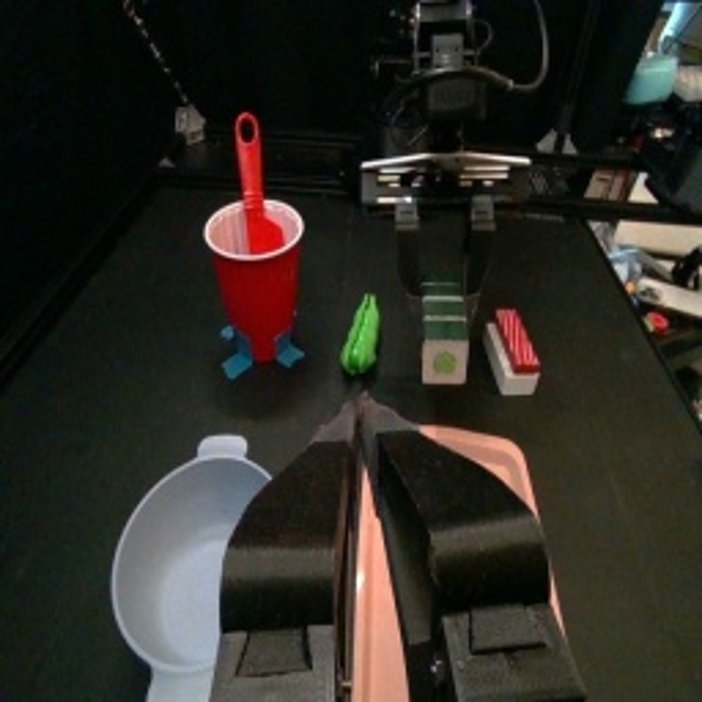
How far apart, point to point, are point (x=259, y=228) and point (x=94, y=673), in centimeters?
Around 34 centimeters.

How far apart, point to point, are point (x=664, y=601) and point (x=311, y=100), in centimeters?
Around 85 centimeters.

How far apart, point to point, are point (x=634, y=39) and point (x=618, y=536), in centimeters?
Around 75 centimeters.

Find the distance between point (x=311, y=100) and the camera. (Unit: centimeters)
About 89 centimeters from the camera.

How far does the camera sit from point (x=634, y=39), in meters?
Roughly 0.79 meters from the viewpoint.

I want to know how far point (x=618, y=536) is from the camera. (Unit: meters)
Estimated at 0.38 meters.

